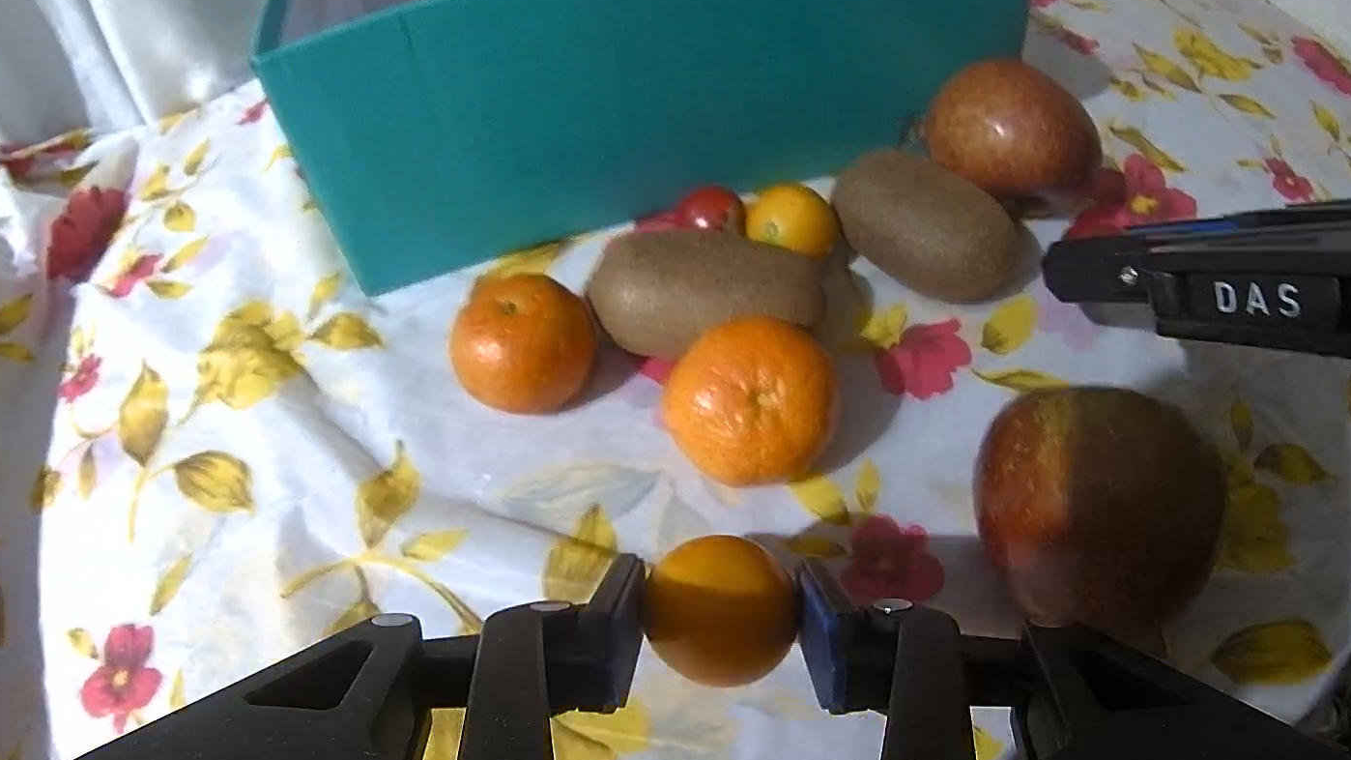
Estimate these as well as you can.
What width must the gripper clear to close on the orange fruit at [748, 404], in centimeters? I'd put it at 4.4 cm.
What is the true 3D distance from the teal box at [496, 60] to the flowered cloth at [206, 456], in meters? Straight line: 0.174 m.
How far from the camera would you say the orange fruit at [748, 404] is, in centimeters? The orange fruit at [748, 404] sits about 18.2 cm away.
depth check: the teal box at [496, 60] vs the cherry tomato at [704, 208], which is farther It's the cherry tomato.
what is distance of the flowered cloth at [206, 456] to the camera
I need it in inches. The depth is 8.6 in.
